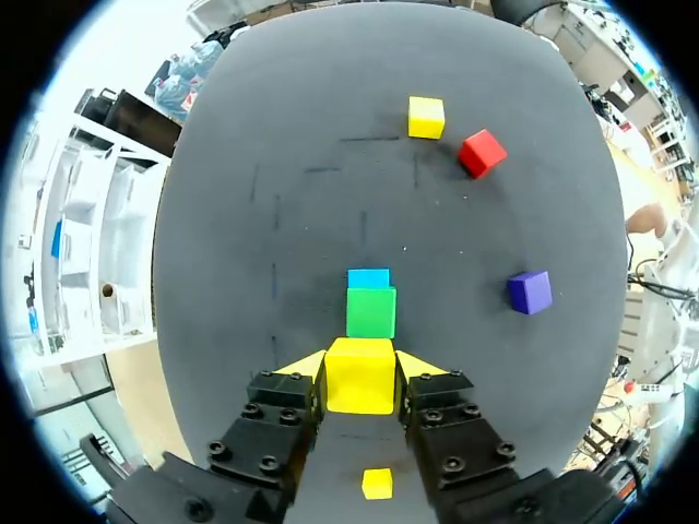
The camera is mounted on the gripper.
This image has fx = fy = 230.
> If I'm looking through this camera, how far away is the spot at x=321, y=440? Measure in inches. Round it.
8
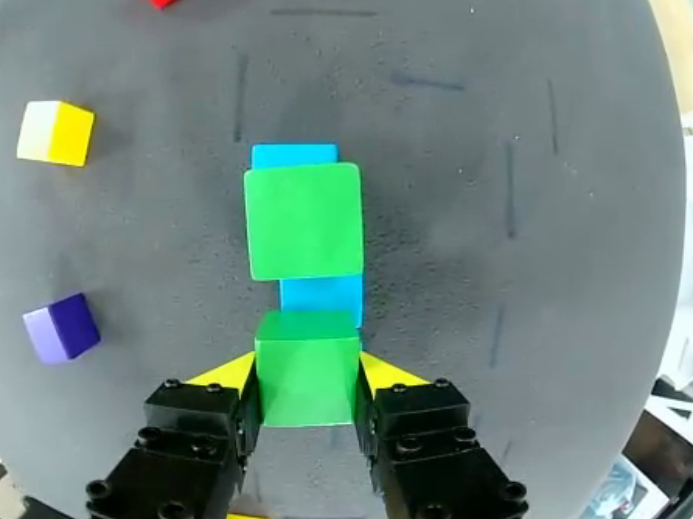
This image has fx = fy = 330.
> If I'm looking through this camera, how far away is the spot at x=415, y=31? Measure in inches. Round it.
5
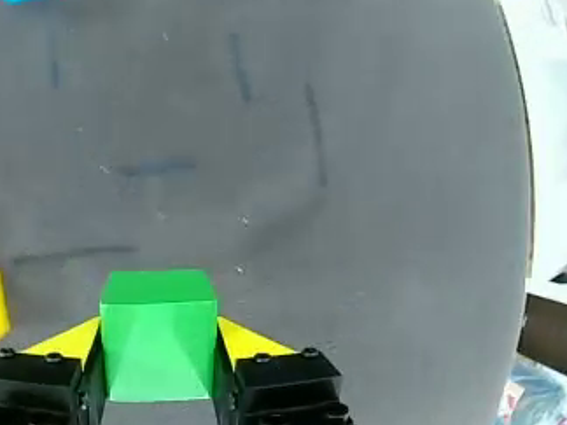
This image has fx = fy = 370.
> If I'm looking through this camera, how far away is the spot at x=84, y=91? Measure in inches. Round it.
5
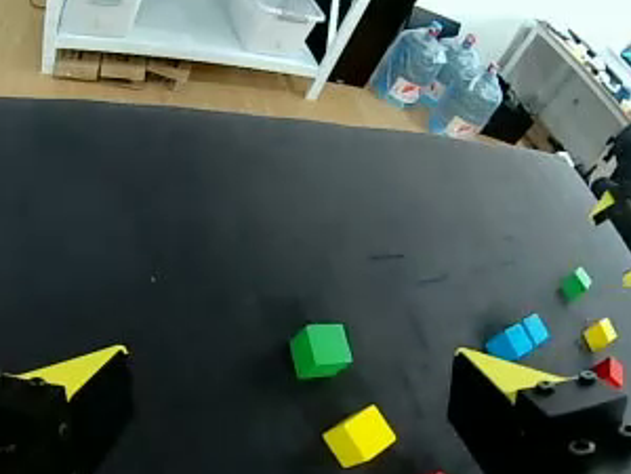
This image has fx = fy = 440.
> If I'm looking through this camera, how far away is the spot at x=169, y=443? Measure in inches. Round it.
9
